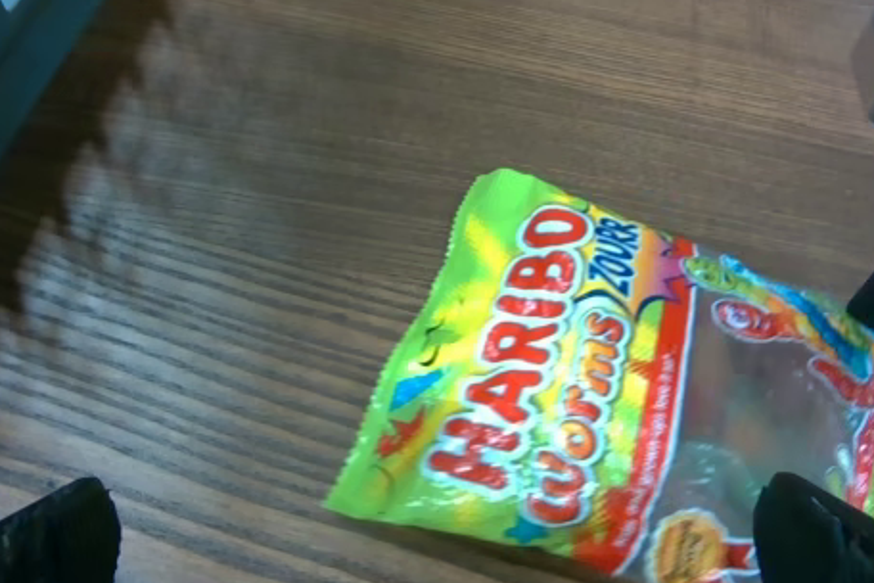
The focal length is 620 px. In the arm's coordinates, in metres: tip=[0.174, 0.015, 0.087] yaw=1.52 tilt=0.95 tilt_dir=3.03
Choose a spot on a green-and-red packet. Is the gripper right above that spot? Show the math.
Green-and-red packet: at (620, 376)
Going straight down, the gripper lands at: (408, 564)
Offset right in the image ≈ 0.056 m
Offset up in the image ≈ 0.046 m
Image right, in the arm's axes = (cos(yaw), sin(yaw)) = (cos(1.52), sin(1.52)) = (0.051, 0.999)
Image up, in the arm's axes = (-sin(yaw), cos(yaw)) = (-0.999, 0.051)
Move = offset right × image right + offset up × image up = 0.056 × (0.051, 0.999) + 0.046 × (-0.999, 0.051) = (-0.043, 0.058) m
Goal = tip + move = (0.174, 0.015) + (-0.043, 0.058) = (0.131, 0.073) m
Length of the move = √((-0.043)² + 0.058²) = 0.072 m
Lined up (within 0.02 m)? 0.072 ≥ 0.02, so no
